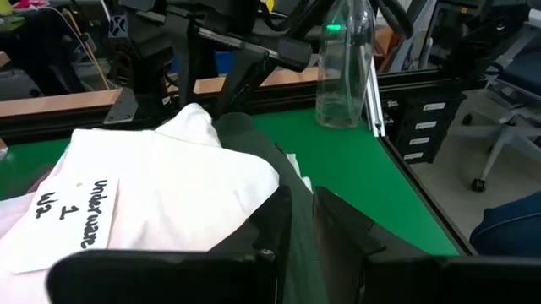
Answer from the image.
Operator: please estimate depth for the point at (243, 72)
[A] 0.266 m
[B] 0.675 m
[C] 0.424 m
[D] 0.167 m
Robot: [A] 0.266 m
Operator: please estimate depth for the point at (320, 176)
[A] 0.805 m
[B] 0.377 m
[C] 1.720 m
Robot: [B] 0.377 m
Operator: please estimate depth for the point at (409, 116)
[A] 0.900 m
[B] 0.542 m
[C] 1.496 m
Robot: [B] 0.542 m
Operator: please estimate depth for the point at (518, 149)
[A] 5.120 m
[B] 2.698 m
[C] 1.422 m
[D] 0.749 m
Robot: [C] 1.422 m
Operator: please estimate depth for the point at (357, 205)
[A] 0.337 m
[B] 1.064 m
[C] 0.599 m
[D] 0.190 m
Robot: [A] 0.337 m
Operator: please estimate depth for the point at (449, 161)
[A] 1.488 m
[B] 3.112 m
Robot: [A] 1.488 m
